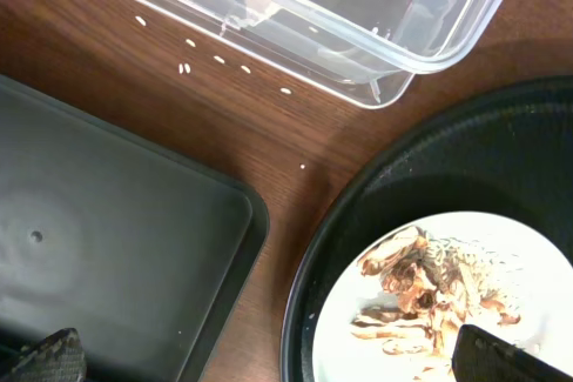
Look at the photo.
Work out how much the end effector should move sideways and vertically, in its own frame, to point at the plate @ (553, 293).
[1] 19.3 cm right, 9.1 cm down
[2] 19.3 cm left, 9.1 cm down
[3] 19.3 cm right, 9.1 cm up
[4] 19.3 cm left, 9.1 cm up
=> [1] 19.3 cm right, 9.1 cm down
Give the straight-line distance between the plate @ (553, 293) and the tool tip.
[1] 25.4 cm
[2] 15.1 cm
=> [1] 25.4 cm
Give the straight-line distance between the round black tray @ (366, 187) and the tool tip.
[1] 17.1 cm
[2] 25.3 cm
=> [1] 17.1 cm
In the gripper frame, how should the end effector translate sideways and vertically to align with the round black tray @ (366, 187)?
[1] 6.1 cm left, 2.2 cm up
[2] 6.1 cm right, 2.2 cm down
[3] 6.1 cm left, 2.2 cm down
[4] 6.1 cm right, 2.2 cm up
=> [2] 6.1 cm right, 2.2 cm down
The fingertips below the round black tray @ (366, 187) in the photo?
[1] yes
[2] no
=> [1] yes
